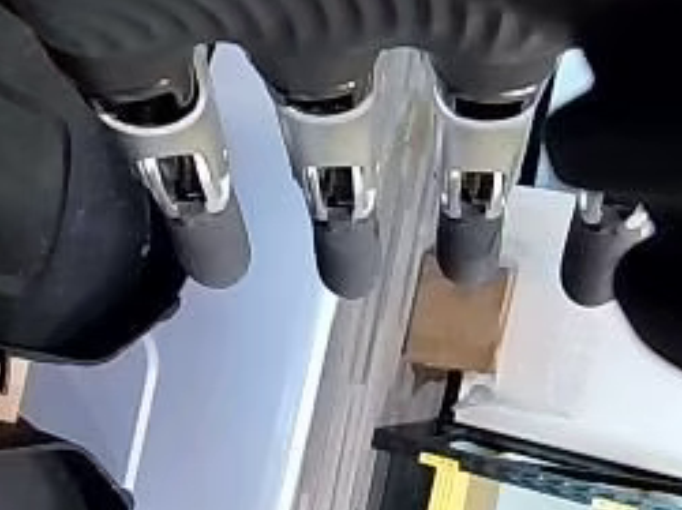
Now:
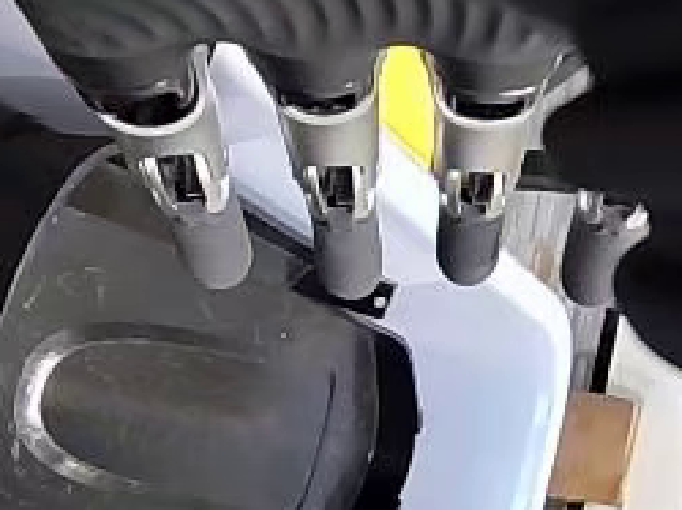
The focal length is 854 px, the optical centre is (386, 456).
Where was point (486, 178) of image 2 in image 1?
on the gripper
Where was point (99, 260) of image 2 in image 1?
out of view
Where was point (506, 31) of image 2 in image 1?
on the gripper
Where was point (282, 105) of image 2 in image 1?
on the gripper
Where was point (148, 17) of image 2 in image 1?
on the gripper
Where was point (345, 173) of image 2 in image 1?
on the gripper
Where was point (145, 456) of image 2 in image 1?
out of view
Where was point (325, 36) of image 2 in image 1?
on the gripper
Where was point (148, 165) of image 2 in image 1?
on the gripper
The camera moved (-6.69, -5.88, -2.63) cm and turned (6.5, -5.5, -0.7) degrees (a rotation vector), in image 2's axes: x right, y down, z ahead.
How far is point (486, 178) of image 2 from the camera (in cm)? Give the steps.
Match in image 1: it moves with the camera, so can't triangulate
Depth ~ 15.2 cm
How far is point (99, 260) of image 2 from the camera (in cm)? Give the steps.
Match in image 1: out of view, so can't triangulate
Depth ~ 25.4 cm
